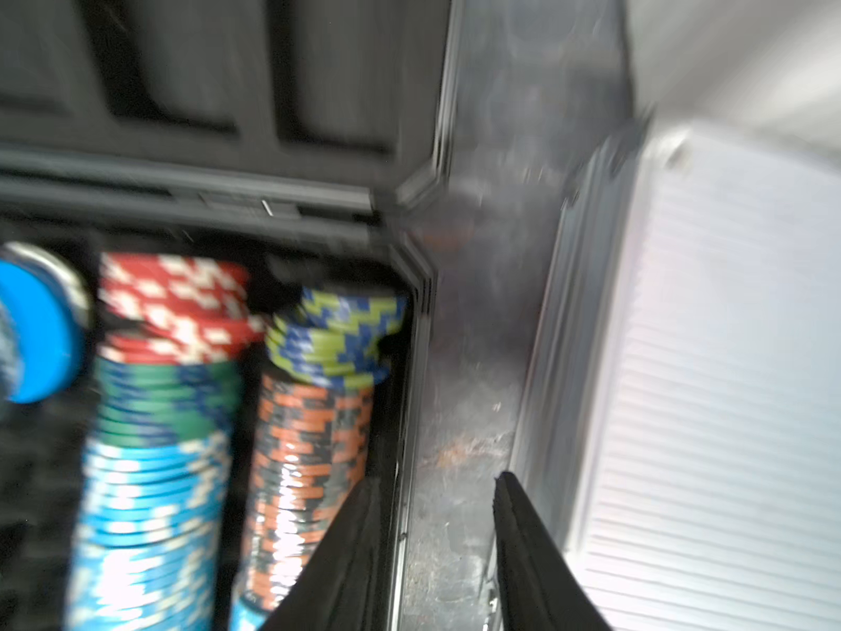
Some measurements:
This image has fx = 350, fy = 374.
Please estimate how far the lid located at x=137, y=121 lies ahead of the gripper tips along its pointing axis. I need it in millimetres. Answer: 74 mm forward.
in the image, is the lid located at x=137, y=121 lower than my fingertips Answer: No.
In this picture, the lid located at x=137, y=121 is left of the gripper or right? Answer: Hmm, left.
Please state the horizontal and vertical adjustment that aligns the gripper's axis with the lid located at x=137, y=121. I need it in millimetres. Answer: Shift 104 mm left and 87 mm up.
